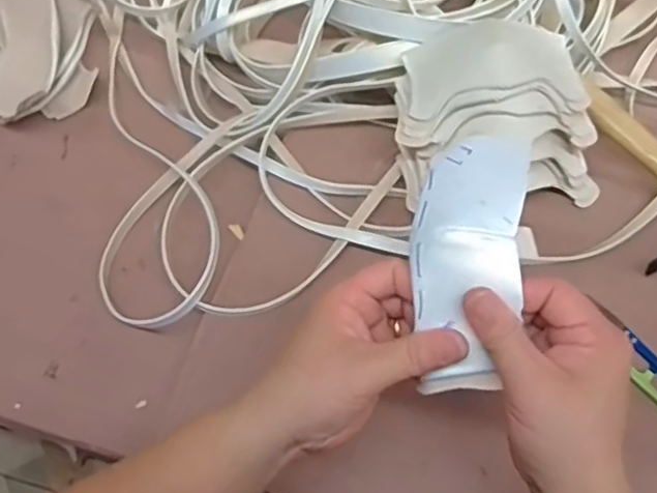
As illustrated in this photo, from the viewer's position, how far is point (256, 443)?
0.344 metres

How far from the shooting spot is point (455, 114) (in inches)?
18.93

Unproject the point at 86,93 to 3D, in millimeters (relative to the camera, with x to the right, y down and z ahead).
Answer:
(-220, -139, 620)

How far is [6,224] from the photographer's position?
0.581 meters

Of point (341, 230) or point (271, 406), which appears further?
point (341, 230)

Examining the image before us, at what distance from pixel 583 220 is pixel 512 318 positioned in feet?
0.763

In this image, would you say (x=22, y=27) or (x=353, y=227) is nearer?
(x=353, y=227)

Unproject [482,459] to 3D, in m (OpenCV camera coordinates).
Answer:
(0.104, 0.142, 0.452)

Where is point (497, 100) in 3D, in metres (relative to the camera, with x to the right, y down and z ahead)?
(0.119, -0.102, 0.469)

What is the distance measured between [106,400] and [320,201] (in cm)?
22.0

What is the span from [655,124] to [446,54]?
0.219 meters

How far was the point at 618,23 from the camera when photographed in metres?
0.597

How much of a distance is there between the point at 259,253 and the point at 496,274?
0.245 meters

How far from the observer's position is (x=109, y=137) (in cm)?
59.9

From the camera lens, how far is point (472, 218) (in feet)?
1.098

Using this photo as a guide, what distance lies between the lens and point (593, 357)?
314 mm

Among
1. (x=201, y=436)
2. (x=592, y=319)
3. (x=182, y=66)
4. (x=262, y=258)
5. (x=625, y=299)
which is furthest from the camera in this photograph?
(x=182, y=66)

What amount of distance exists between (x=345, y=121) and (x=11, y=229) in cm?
29.4

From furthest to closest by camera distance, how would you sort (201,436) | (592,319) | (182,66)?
1. (182,66)
2. (201,436)
3. (592,319)

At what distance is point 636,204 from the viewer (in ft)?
1.688

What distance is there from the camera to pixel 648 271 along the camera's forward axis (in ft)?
1.597

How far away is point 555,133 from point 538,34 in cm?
7.3

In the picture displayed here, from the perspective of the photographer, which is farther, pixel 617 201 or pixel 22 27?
pixel 22 27
